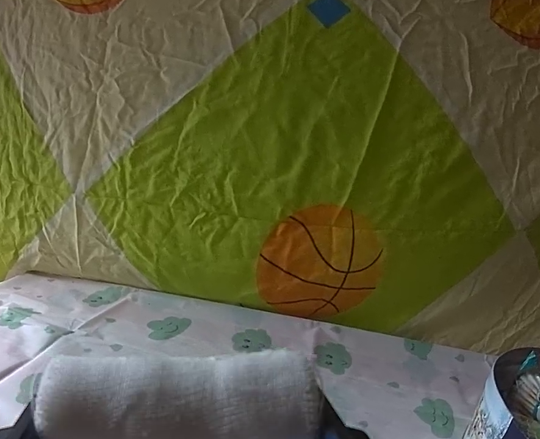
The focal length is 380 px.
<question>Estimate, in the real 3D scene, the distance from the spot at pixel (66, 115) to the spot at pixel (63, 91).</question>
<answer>about 1.3 inches</answer>
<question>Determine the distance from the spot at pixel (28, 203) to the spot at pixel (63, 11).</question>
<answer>about 11.3 inches</answer>
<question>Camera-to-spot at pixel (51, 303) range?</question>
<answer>about 16.0 inches</answer>
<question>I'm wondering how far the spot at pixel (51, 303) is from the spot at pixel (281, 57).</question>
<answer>about 16.1 inches</answer>
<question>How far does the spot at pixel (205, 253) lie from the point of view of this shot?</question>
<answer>about 17.2 inches</answer>
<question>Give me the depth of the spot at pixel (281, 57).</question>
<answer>about 15.3 inches</answer>
